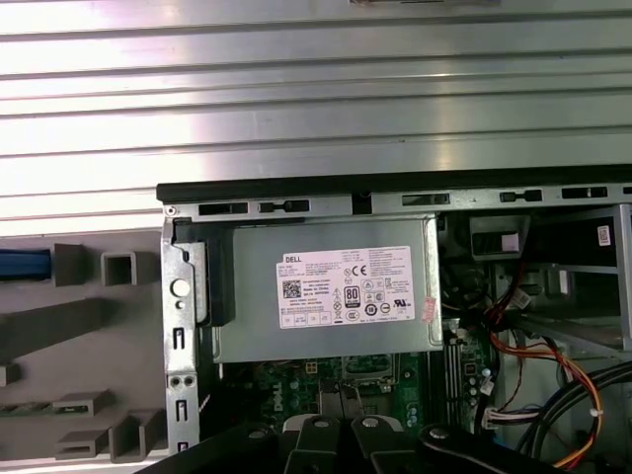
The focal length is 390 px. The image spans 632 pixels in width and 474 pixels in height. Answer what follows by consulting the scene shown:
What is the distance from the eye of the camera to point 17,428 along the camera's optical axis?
1.182 feet

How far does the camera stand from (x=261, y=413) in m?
0.355

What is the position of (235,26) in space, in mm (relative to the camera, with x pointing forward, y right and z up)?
(386, -80, 214)

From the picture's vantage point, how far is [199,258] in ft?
0.683

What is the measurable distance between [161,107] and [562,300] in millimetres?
432

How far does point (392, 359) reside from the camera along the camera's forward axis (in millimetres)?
354

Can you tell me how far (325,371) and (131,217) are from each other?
0.236 metres

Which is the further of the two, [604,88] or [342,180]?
[604,88]

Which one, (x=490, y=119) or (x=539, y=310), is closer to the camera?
(x=539, y=310)

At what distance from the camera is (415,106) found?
0.388 meters

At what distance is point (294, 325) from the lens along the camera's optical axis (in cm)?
22.1

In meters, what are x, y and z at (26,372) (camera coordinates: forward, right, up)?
(0.363, -0.273, -0.124)

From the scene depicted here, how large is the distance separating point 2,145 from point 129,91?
13.5 centimetres

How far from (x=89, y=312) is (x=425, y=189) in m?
0.312

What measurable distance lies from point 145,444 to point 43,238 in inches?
8.47

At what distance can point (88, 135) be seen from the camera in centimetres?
38.0

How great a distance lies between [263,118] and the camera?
1.261 ft

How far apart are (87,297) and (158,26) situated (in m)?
0.275

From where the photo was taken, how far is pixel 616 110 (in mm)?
391

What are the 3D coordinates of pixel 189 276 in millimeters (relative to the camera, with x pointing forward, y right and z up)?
(206, -67, -18)

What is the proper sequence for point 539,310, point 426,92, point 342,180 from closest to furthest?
point 342,180, point 539,310, point 426,92

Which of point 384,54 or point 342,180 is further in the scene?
point 384,54

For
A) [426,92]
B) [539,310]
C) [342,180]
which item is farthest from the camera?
[426,92]
